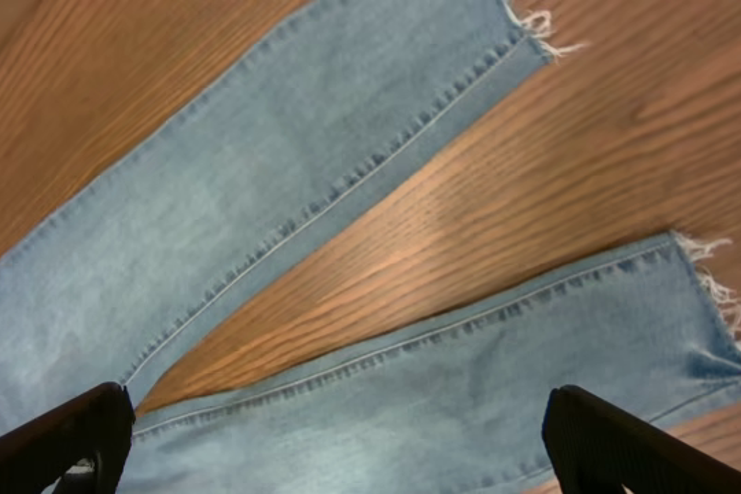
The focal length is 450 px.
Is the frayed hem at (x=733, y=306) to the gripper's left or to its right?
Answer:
right
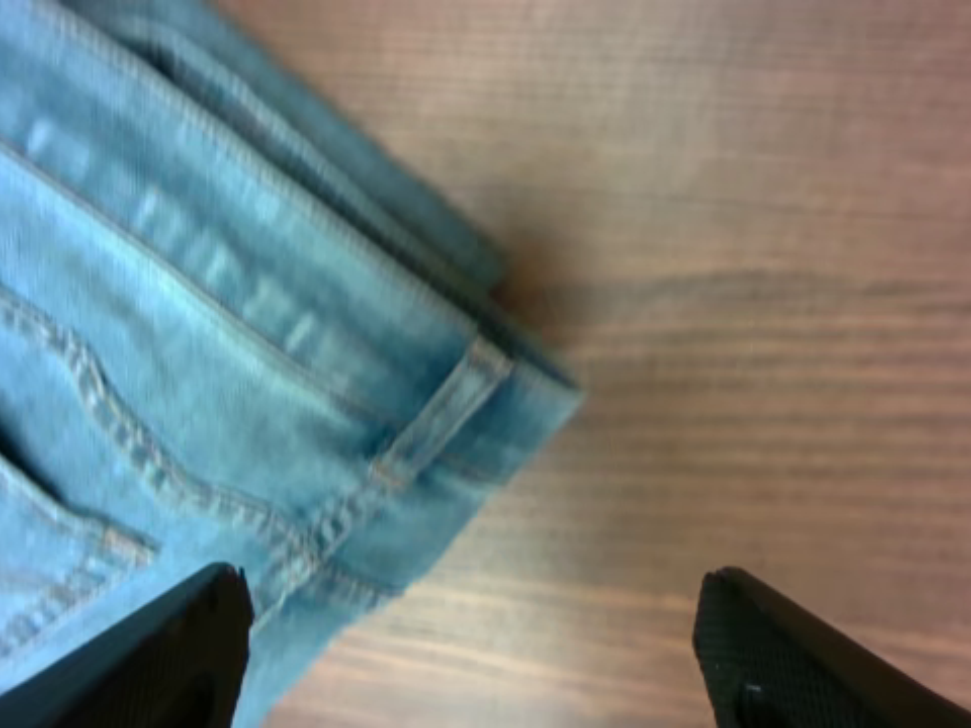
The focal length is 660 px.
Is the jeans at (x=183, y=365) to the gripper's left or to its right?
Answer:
left
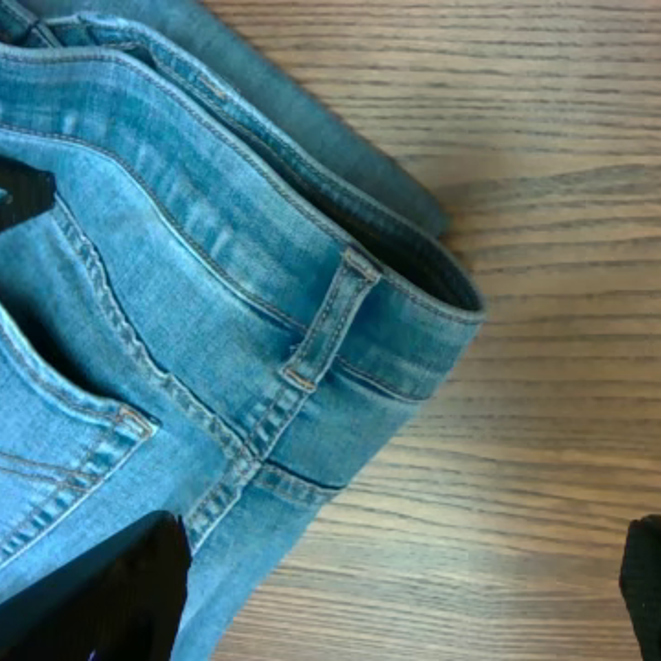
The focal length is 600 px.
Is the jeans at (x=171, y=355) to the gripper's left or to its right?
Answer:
left
